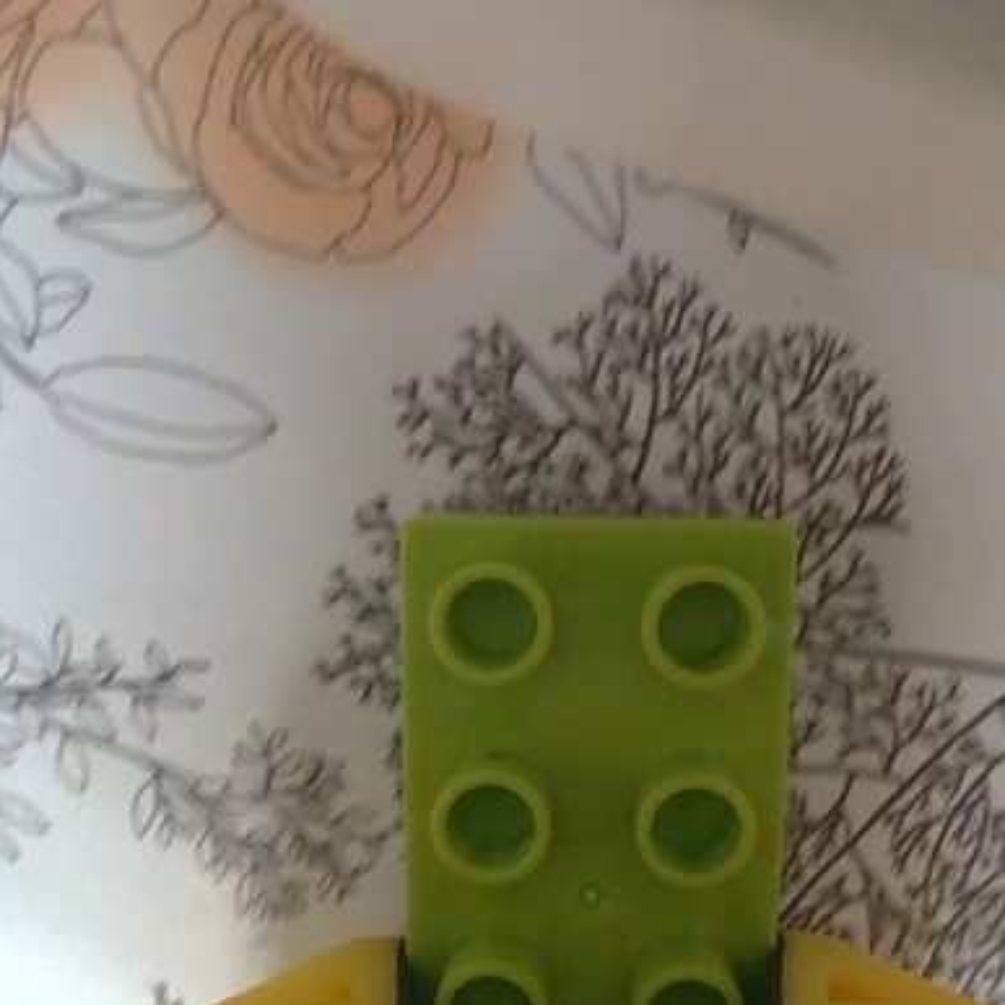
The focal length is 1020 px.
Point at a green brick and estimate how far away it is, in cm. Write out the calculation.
Pixel: (562, 897)
Edge pixels: (409, 876), (778, 881)
Size in the image = sqrt((778 - 409)**2 + (881 - 876)**2) = 369 px
Actual size ~ 3.1 cm
Distance from the camera = focal length * actual size / size in the image = 1020 * 3.1 / 369 = 8.6 cm
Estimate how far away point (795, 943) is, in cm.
8.8
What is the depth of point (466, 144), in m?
0.086
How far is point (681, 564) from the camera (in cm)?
8.0
